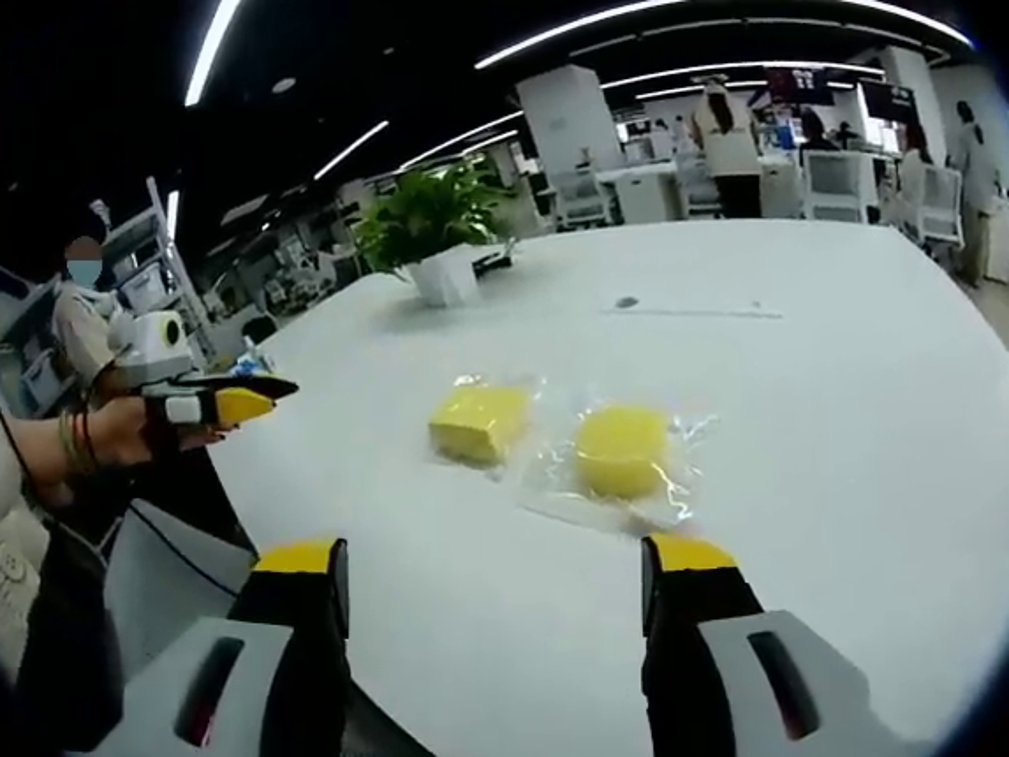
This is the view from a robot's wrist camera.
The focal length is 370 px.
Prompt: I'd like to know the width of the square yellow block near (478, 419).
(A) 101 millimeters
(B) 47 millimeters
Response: (A)

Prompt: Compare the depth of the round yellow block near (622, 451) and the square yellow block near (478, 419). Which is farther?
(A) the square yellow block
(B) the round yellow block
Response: (A)

